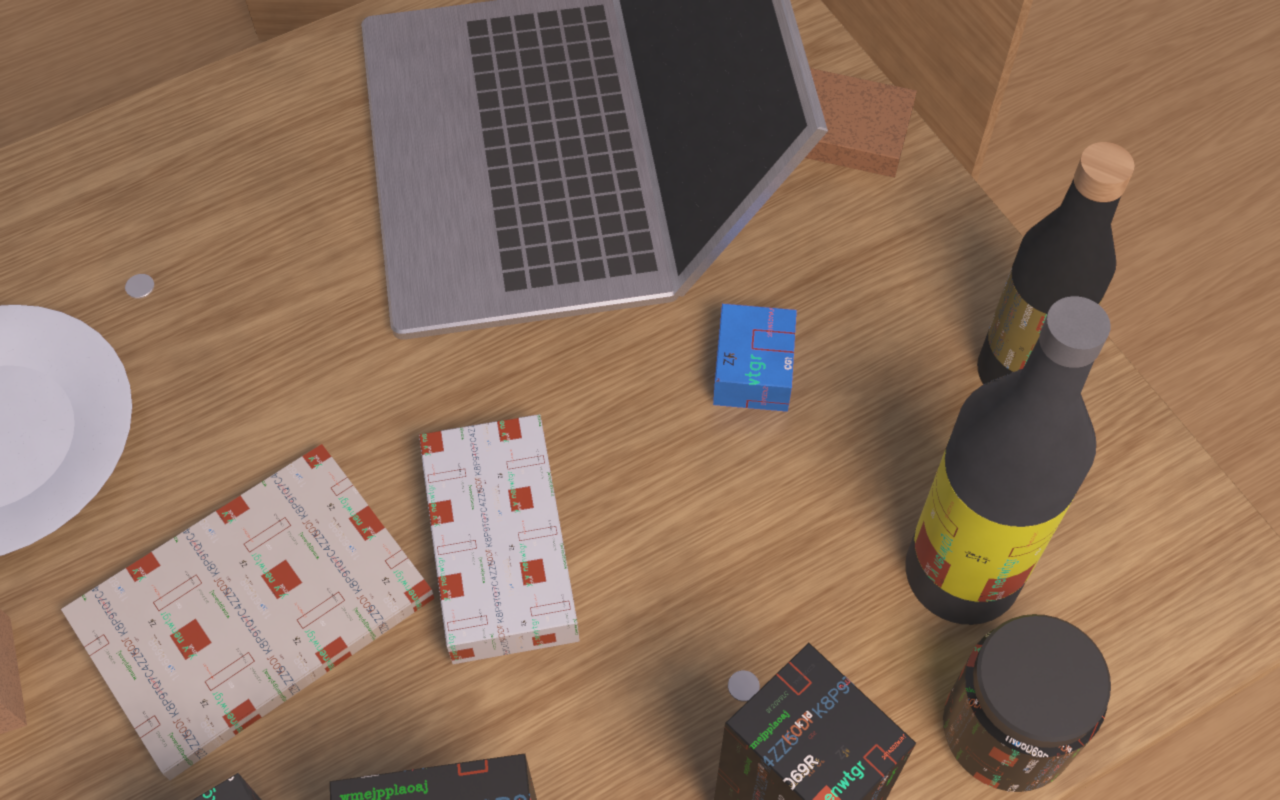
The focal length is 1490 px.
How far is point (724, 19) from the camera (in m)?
1.05
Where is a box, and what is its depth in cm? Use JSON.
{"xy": [755, 357], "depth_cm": 101.7}
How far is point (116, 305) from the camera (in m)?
1.08
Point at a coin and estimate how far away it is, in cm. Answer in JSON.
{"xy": [139, 286], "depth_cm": 108.8}
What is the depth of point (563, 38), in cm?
119.1
